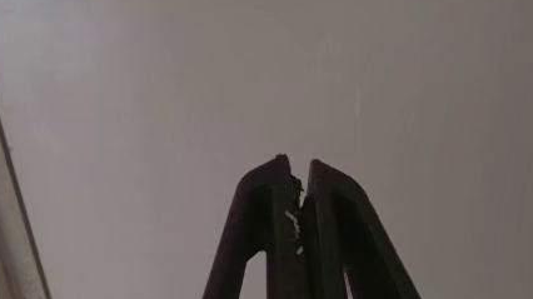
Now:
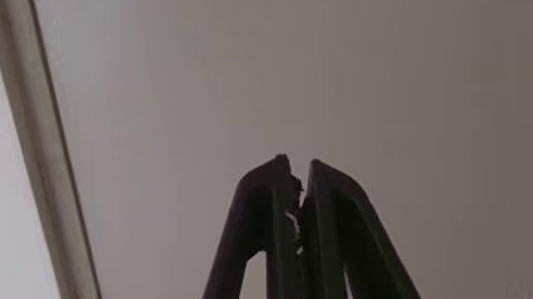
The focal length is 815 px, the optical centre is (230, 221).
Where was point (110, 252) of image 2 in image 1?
out of view
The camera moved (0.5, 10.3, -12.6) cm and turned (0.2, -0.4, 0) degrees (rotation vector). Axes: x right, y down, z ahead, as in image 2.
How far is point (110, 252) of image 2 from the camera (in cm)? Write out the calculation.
Match in image 1: out of view, so can't triangulate
Depth ≈ 89.6 cm
